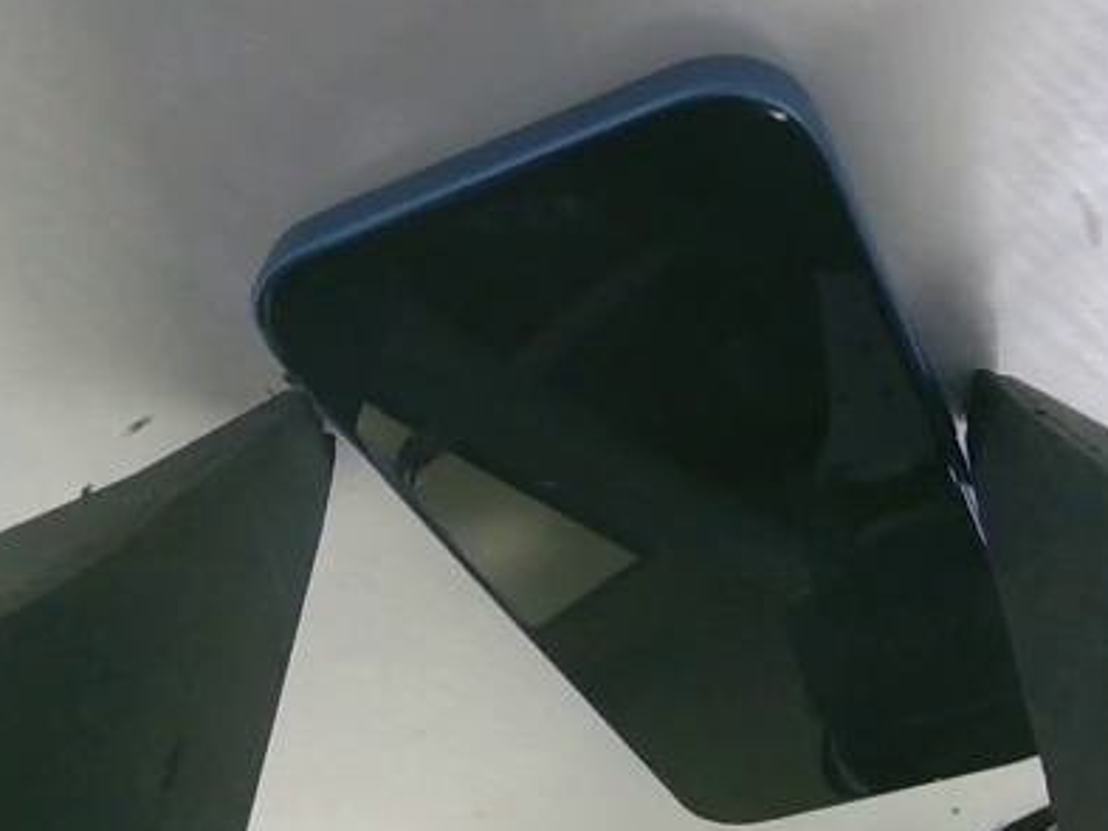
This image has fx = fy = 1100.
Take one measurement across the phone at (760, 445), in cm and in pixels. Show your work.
Physical size ≈ 7.1 cm
Opposite edges: (472, 573), (929, 372)
Size in pixels = √((929 − 472)² + (573 − 372)²) = 499 px
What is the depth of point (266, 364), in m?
0.147
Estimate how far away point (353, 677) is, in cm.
18.9
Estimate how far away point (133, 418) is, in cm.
15.2
